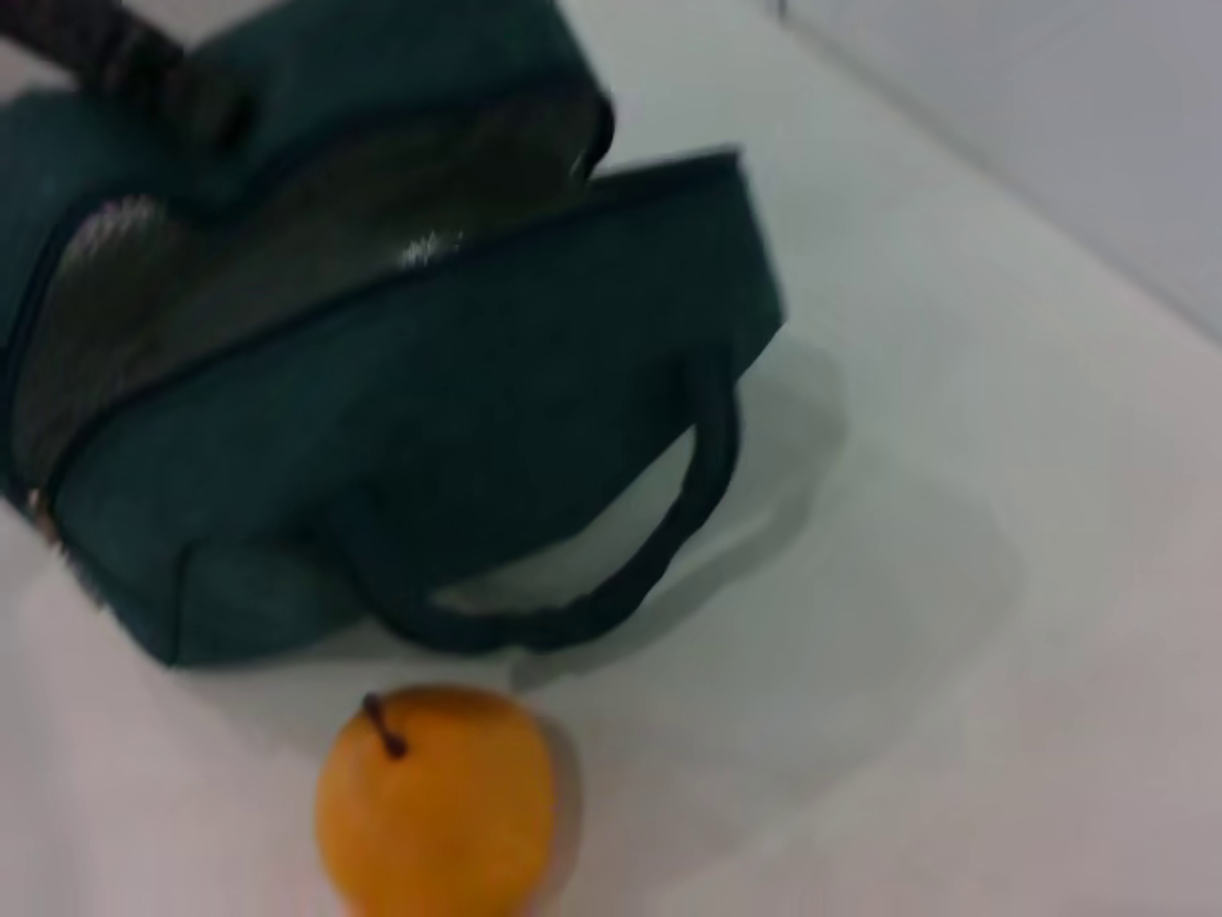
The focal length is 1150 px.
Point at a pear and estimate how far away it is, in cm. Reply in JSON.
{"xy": [436, 805], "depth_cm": 32.2}
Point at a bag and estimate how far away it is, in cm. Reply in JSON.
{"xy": [384, 383], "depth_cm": 28.6}
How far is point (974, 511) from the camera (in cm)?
43.5
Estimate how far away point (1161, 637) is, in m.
0.400
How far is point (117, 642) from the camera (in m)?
0.430
